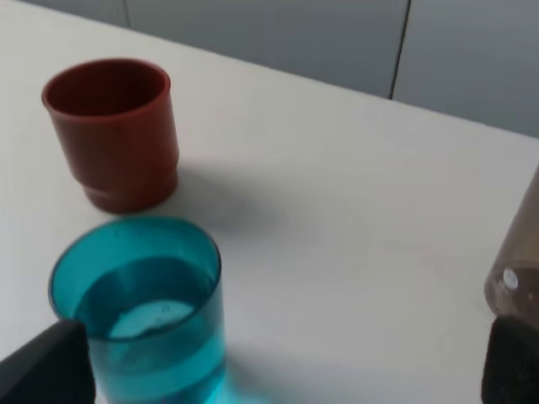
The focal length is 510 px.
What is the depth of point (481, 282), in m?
0.325
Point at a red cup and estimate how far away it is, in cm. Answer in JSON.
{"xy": [114, 130], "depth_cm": 31.3}
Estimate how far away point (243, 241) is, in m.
0.348
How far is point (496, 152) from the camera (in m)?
0.418
